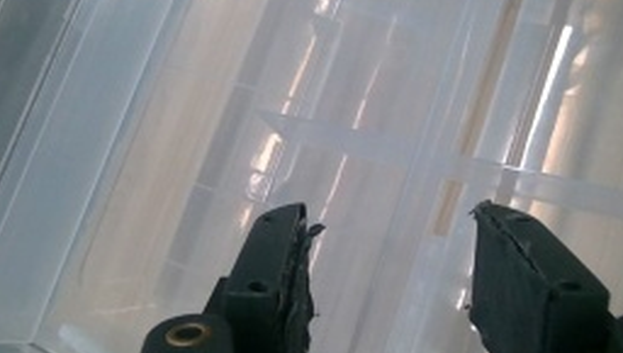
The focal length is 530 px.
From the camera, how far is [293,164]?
354 millimetres

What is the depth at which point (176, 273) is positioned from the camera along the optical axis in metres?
0.362

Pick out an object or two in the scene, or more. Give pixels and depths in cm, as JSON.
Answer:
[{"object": "box", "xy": [139, 132], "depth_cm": 41.5}, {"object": "dividers", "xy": [502, 181], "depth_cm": 29.8}]

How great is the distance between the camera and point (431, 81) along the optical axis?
335 millimetres

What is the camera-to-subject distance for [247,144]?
374 millimetres

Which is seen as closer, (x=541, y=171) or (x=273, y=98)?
(x=541, y=171)

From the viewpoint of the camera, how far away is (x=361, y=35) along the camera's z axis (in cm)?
36.6

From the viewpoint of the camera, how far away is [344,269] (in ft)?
1.040

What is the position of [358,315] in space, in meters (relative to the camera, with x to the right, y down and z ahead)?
(0.028, 0.082, 0.305)

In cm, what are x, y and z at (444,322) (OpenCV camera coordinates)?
(7.4, 8.2, 28.6)

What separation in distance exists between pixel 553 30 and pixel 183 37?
0.890 ft

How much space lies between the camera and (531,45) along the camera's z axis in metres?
0.316

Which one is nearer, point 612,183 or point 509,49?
point 612,183

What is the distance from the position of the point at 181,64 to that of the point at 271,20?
0.079 m

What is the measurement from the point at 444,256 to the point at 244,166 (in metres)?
0.151

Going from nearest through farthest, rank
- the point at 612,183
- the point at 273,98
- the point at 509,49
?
the point at 612,183 < the point at 509,49 < the point at 273,98

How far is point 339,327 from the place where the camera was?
30.7cm

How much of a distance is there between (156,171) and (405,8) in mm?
211
